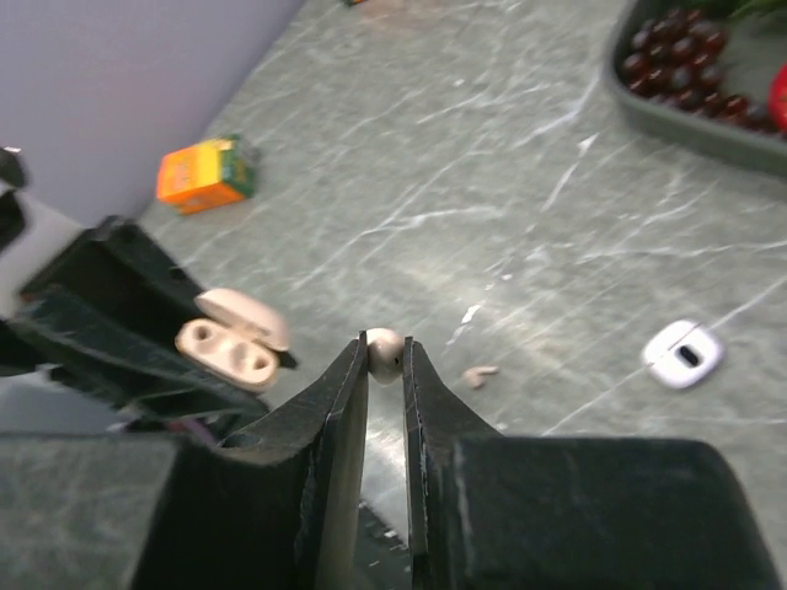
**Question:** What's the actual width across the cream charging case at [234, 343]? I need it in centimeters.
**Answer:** 4.8 centimeters

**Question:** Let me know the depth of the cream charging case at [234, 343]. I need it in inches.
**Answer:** 10.0 inches

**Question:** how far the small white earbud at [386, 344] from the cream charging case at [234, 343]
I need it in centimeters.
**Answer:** 13.4 centimeters

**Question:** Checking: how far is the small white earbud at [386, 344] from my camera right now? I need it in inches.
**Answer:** 5.9 inches

